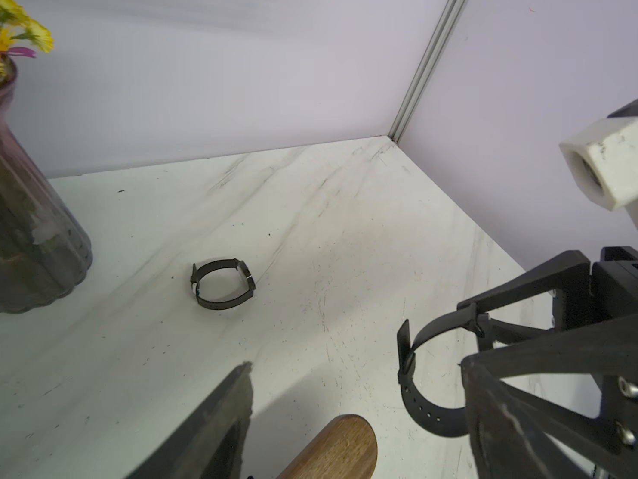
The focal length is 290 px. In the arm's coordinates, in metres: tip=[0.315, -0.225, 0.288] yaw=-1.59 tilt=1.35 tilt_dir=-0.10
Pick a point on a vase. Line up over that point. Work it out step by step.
Vase: at (23, 244)
Where the gripper would land: below the image
Error right in the image ~ -0.253 m
Error up in the image ~ 0.141 m
Image right, in the arm's axes = (cos(yaw), sin(yaw)) = (cos(-1.59), sin(-1.59)) = (-0.019, -1.000)
Image up, in the arm's axes = (-sin(yaw), cos(yaw)) = (1.000, -0.019)
Move = error right * image right + error up * image up = -0.253 * (-0.019, -1.000) + 0.141 * (1.000, -0.019) = (0.146, 0.250) m
New position = tip + move = (0.315, -0.225) + (0.146, 0.250) = (0.461, 0.025) m
Distance to move = sqrt(0.146**2 + 0.250**2) = 0.290 m
Lined up to begin with (within 0.02 m)? 0.290 >= 0.02, so no
